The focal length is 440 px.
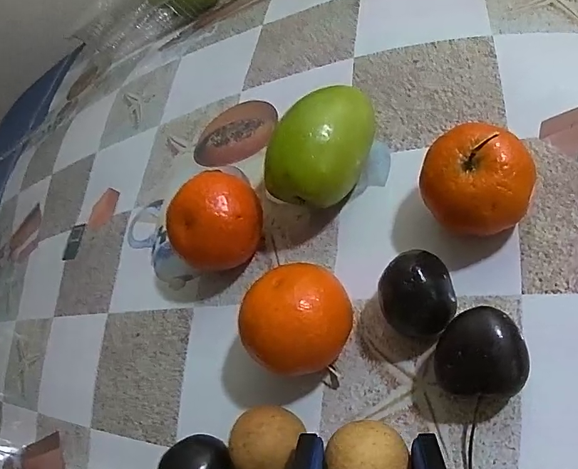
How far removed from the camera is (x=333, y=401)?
5.47 inches

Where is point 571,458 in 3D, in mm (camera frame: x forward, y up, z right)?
(93, -61, 80)

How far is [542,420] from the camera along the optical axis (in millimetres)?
103

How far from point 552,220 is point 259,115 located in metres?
0.150

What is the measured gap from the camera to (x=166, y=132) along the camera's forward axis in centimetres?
26.4

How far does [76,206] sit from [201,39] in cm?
14.8

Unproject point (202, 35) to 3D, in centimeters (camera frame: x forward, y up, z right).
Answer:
(30.2, 15.2, -6.9)

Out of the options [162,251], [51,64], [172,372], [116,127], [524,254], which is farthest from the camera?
[51,64]

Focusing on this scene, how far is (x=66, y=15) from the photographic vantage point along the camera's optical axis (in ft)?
1.586

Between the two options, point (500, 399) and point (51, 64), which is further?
point (51, 64)

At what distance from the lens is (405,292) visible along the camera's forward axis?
122 millimetres

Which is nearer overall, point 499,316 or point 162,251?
point 499,316

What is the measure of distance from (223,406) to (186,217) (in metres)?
0.075

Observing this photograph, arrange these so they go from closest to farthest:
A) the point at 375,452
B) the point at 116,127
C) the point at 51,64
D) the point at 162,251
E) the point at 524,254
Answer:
the point at 375,452 < the point at 524,254 < the point at 162,251 < the point at 116,127 < the point at 51,64

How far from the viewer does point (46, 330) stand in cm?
25.5

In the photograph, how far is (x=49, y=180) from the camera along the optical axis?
0.338m

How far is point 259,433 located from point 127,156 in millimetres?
216

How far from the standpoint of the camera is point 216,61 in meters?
0.270

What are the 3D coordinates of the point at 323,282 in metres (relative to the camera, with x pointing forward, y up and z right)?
(0.132, -0.015, 0.010)

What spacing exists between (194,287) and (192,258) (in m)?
0.029

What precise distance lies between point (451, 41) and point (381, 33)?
0.126ft

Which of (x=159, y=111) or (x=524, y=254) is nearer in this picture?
(x=524, y=254)

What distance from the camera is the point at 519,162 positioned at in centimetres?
11.6
